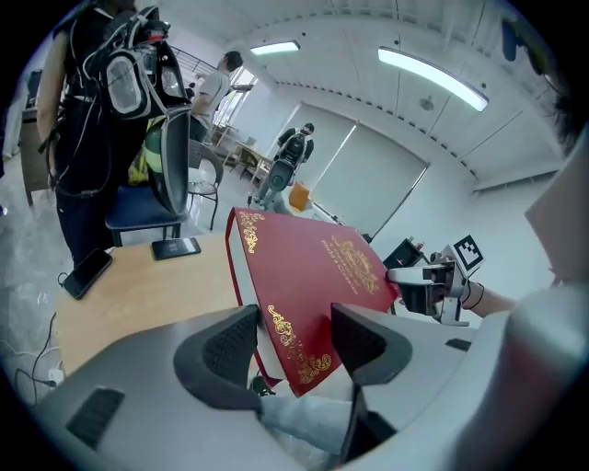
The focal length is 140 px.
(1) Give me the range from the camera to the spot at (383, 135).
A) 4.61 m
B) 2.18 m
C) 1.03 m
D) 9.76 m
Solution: B)
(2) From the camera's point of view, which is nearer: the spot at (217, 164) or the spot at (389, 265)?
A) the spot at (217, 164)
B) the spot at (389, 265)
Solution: A)
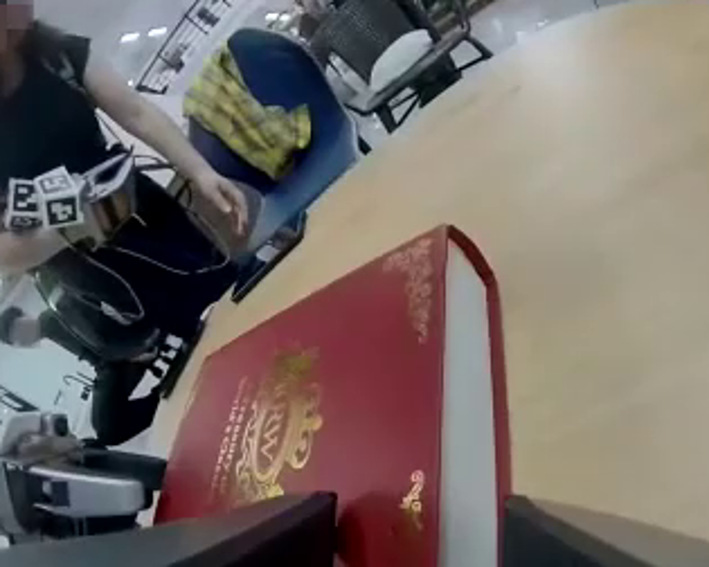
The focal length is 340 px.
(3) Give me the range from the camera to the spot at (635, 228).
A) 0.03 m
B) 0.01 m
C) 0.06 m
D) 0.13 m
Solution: D)
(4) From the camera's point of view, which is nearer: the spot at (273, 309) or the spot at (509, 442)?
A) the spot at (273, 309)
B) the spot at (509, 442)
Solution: B)
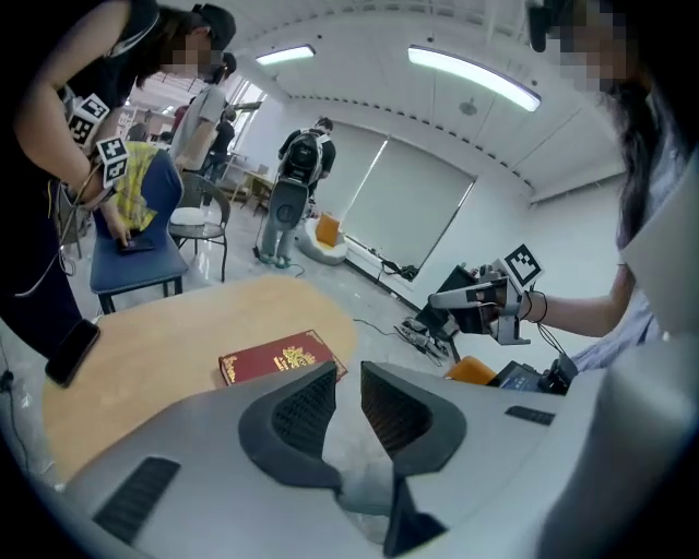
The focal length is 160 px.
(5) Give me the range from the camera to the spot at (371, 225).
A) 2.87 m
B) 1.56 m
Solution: A)
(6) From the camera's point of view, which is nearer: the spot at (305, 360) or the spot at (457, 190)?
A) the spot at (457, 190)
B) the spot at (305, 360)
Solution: B)
